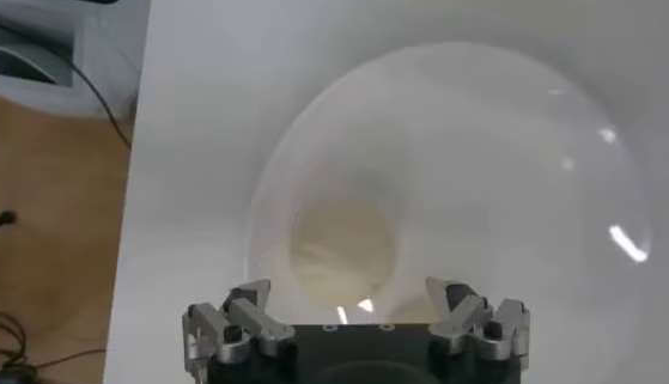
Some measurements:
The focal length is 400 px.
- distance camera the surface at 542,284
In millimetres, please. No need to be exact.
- 322 millimetres
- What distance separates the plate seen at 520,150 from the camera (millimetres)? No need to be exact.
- 313 millimetres
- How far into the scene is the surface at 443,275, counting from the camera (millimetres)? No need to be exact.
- 317 millimetres
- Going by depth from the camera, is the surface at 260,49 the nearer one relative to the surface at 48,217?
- yes
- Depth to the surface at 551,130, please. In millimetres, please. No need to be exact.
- 310 millimetres
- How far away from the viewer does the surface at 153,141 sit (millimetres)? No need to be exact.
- 298 millimetres
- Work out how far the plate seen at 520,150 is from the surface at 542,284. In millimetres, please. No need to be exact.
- 111 millimetres
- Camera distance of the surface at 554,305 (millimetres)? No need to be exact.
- 324 millimetres
